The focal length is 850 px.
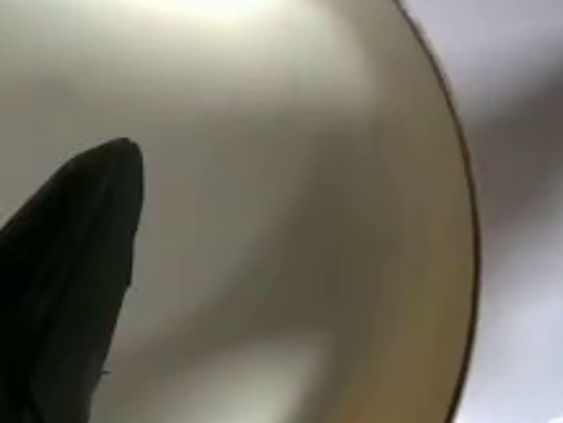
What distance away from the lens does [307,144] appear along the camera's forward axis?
164mm

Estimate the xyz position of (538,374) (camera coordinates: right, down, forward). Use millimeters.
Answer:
(50, 32, 159)

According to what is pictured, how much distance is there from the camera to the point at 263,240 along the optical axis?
0.548 ft

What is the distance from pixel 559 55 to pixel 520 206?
30 millimetres

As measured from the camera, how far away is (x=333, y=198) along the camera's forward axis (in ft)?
0.530

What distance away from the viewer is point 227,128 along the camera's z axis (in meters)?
0.167

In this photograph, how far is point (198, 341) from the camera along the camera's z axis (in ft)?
0.550

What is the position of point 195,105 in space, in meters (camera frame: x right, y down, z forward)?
(-0.016, -0.021, 0.167)

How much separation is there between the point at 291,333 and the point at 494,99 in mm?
59

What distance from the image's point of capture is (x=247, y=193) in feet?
0.550

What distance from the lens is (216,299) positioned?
0.168 metres

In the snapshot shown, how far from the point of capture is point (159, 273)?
16.9cm

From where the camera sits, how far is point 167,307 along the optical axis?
0.169 meters

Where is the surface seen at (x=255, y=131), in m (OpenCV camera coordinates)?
(-0.005, -0.016, 0.167)
